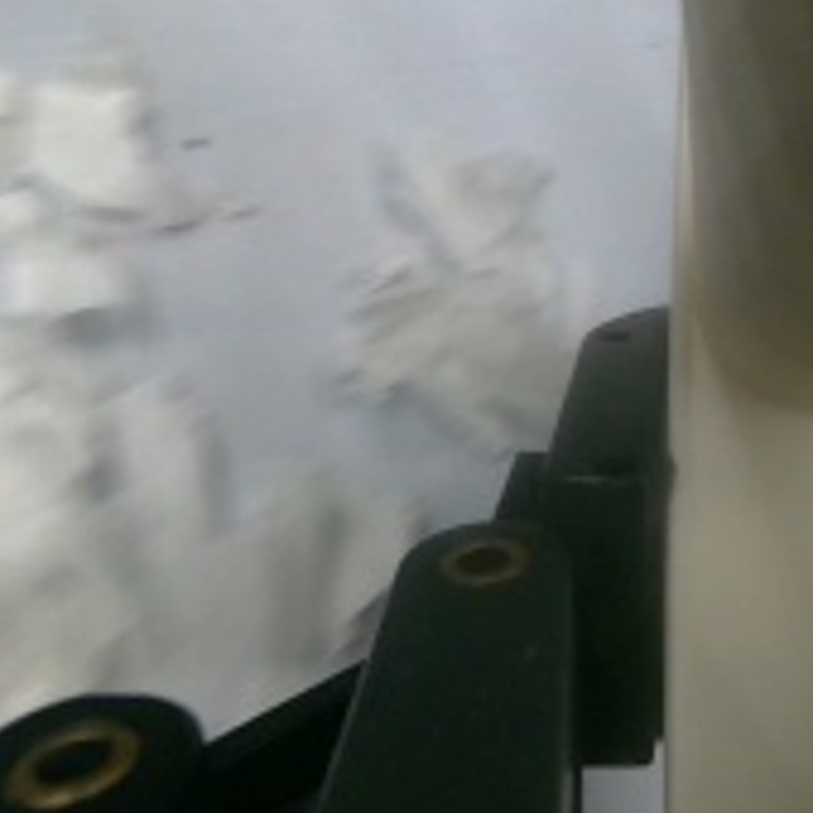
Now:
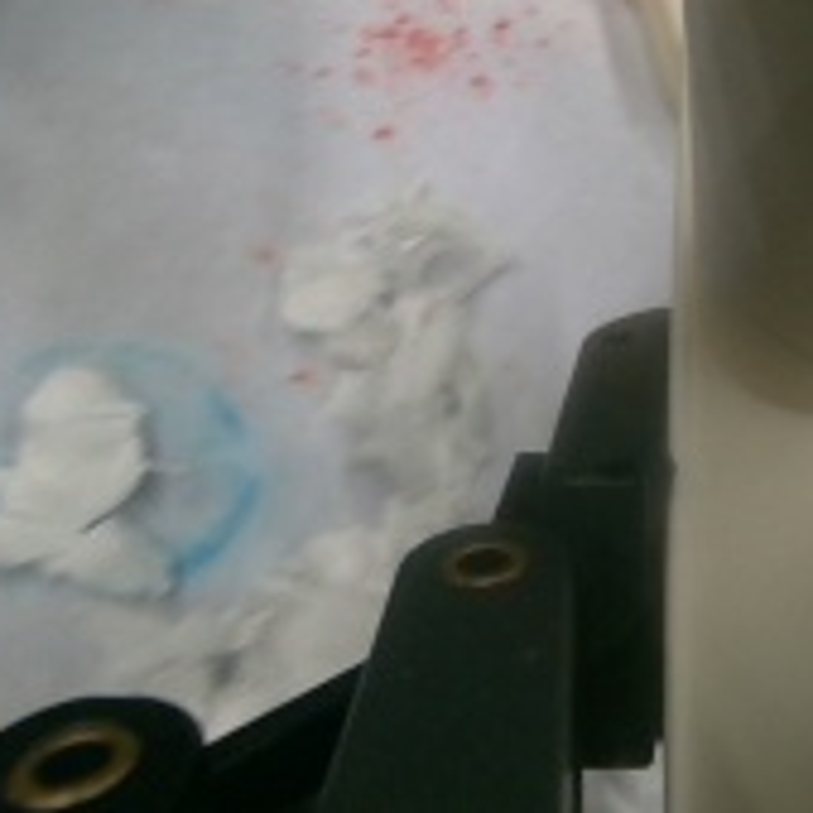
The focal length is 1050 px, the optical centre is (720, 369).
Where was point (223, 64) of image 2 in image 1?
out of view
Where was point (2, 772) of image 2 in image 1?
on the gripper
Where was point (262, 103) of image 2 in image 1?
out of view
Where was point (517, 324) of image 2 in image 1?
out of view
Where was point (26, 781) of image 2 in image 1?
on the gripper
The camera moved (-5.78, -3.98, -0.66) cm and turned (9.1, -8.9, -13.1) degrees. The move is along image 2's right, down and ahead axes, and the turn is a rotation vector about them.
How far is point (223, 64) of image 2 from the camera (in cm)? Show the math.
Same point in image 1: out of view, so can't triangulate
Estimated depth ≈ 23.3 cm
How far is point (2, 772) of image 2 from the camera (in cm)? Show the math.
Same point in image 1: it moves with the camera, so can't triangulate
Estimated depth ≈ 5.7 cm
